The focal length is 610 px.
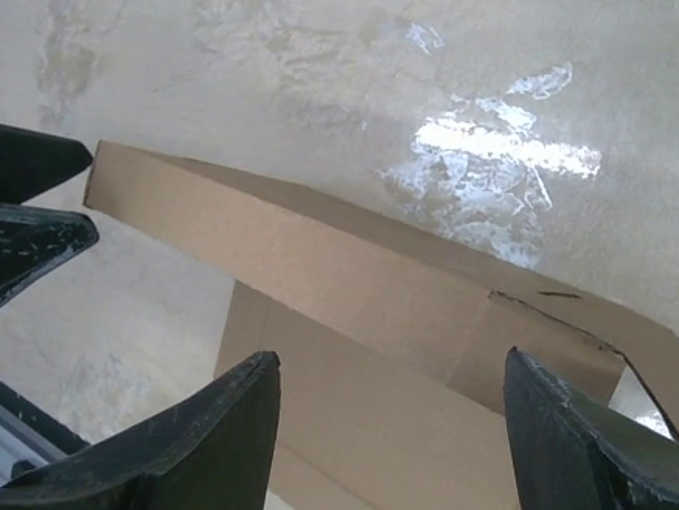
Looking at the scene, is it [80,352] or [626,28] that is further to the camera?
[80,352]

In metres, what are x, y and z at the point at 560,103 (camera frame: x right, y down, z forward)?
(0.106, -0.073, 0.288)

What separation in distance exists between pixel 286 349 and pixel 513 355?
27.0cm

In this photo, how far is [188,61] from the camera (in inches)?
17.61

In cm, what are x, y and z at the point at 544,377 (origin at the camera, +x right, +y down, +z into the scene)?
(4.0, 2.4, 11.4)

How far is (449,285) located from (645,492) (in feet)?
0.365

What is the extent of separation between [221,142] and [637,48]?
267 millimetres

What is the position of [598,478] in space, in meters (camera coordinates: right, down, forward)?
(0.033, 0.028, 0.074)

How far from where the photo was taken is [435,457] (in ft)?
1.066

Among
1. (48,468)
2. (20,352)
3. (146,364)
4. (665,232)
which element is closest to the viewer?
(48,468)

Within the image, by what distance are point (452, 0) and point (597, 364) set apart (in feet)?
0.782

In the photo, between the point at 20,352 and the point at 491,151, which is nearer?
the point at 491,151

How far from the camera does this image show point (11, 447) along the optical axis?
596 millimetres

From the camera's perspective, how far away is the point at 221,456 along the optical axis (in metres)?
0.097

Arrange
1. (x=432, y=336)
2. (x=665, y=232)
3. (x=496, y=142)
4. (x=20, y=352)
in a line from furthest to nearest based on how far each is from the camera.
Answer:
1. (x=20, y=352)
2. (x=496, y=142)
3. (x=665, y=232)
4. (x=432, y=336)

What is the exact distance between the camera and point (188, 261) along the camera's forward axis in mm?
446

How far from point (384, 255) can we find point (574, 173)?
14.5cm

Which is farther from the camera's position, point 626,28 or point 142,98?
point 142,98

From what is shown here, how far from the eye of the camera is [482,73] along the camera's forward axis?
31.2 cm

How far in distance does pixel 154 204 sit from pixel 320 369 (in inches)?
6.42

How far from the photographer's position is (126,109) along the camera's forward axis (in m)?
0.490

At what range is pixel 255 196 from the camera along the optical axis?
0.221m

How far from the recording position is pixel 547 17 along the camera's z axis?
0.958 feet
